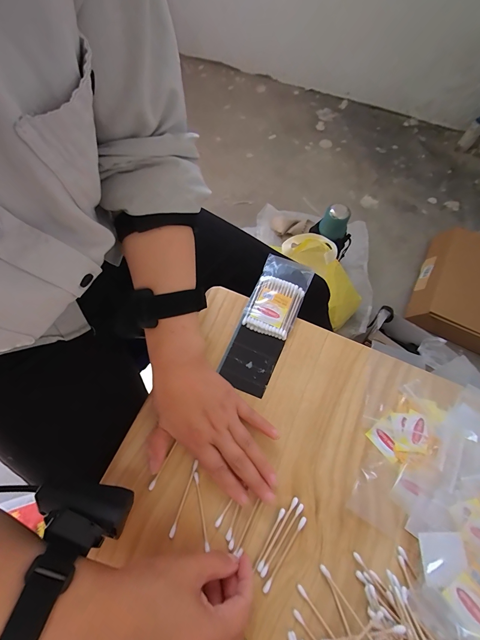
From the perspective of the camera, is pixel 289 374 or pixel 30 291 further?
pixel 289 374

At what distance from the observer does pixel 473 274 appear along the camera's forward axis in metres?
1.056

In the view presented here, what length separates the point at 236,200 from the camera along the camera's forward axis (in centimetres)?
117.1

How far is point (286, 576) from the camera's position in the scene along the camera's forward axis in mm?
267

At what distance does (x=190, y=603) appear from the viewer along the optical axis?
20.4 cm

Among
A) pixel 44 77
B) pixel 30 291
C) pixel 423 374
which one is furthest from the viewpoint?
pixel 423 374

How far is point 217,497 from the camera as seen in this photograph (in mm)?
289

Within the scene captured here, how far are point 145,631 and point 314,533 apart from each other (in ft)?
0.538

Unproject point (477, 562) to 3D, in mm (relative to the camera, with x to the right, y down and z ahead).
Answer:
(215, 220, 265)

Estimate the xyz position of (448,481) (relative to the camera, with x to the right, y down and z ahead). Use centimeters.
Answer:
(20.5, 16.0, 28.8)

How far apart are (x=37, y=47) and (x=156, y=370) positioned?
22.5cm

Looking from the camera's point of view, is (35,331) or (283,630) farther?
(283,630)

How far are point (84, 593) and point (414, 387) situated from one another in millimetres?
357

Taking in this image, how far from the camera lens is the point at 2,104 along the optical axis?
133 millimetres

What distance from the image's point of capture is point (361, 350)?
358 mm

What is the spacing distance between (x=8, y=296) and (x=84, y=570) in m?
0.193

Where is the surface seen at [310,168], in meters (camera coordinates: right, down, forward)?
(0.300, -0.648, 1.268)

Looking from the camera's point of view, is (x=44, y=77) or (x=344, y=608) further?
(x=344, y=608)

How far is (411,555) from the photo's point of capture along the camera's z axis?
27.6 centimetres

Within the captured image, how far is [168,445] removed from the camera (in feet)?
0.950

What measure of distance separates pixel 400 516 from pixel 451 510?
4.6 cm

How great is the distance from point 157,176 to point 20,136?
0.362 feet

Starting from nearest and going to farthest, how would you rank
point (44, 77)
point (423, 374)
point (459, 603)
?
1. point (44, 77)
2. point (459, 603)
3. point (423, 374)
